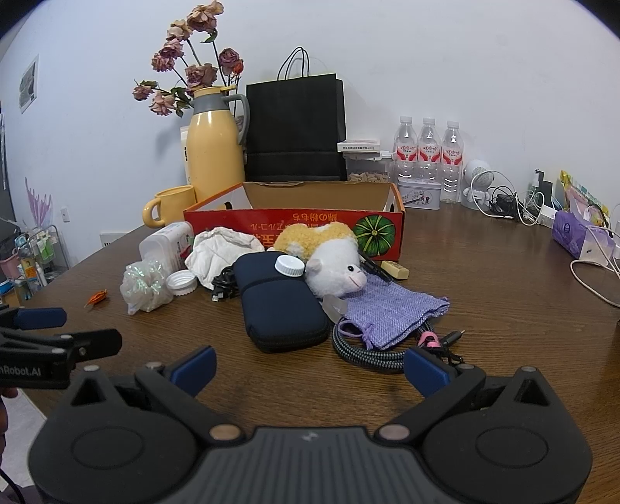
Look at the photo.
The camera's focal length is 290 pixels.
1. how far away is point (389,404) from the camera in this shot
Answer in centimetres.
I'd estimate 18.8 cm.
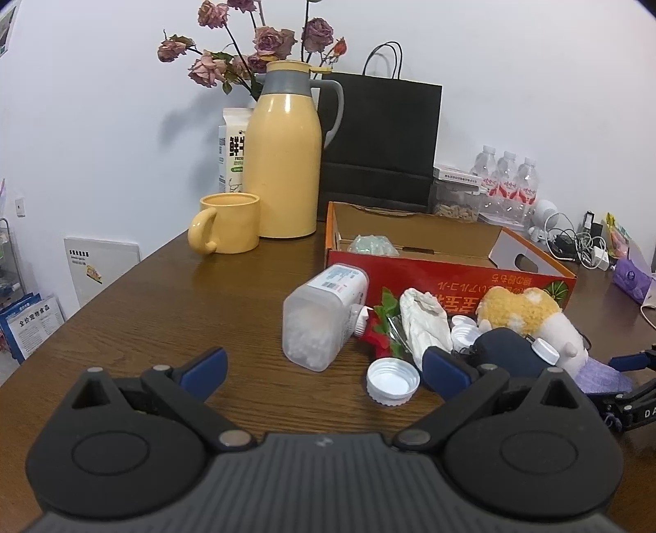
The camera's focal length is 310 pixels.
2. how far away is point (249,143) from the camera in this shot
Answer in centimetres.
I'd estimate 47.3 cm.
